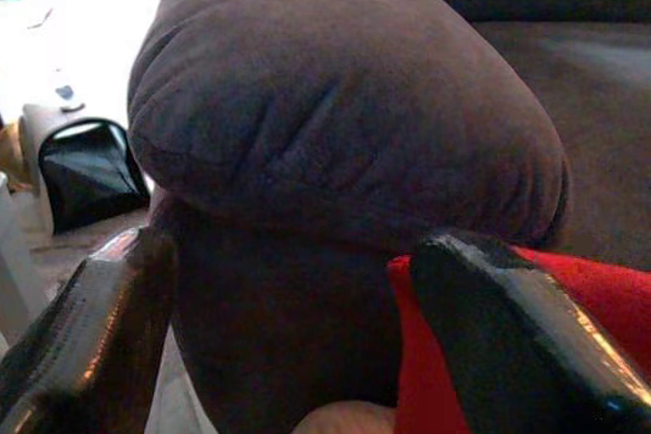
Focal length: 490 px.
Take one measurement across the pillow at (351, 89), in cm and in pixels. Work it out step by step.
Actual size ≈ 22.2 cm
Edge pixels: (140, 52), (551, 124)
Size in the image = √((551 - 140)² + (124 - 52)²) = 417 px
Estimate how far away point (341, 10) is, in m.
0.246
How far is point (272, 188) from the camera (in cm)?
23.2
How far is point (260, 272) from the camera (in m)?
0.308
